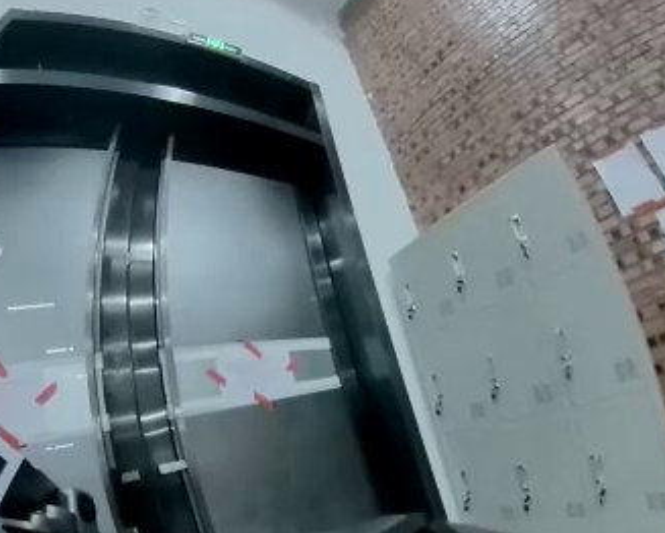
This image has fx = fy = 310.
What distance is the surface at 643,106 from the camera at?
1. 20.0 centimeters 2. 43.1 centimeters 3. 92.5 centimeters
3
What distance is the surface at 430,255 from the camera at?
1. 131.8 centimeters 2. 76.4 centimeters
1
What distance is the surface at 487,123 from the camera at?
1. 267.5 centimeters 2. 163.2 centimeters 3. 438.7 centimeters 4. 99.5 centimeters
2
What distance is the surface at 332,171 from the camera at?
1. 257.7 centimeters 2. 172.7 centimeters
2
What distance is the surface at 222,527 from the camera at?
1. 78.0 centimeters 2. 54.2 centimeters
1
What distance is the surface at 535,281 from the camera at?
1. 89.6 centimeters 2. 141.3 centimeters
1
